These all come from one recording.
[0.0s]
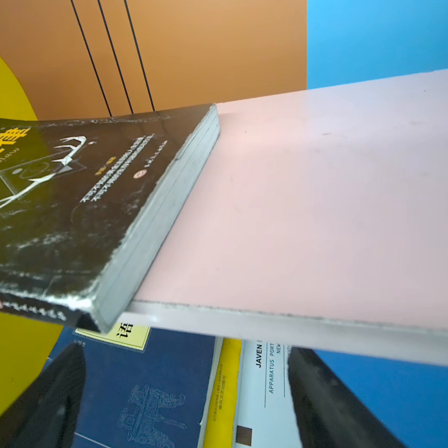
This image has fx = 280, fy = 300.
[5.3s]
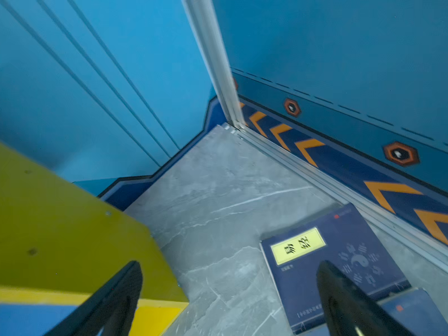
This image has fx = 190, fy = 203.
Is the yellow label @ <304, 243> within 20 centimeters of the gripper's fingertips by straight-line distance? no
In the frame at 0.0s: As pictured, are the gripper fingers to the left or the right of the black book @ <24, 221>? right
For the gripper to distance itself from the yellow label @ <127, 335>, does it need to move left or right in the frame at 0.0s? right
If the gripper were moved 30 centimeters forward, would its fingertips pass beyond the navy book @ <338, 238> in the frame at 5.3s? yes
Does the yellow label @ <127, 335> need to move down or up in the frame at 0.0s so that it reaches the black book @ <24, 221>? up
